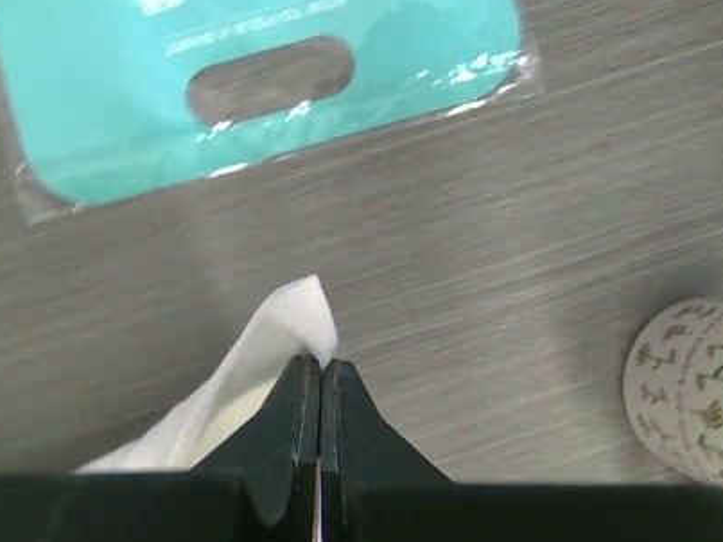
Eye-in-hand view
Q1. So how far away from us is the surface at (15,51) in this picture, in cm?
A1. Approximately 34 cm

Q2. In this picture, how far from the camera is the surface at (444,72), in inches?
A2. Approximately 14 in

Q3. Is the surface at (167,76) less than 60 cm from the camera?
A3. Yep

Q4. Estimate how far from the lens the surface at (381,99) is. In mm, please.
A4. Approximately 344 mm

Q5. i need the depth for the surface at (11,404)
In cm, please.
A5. Approximately 33 cm

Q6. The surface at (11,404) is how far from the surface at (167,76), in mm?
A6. Approximately 177 mm

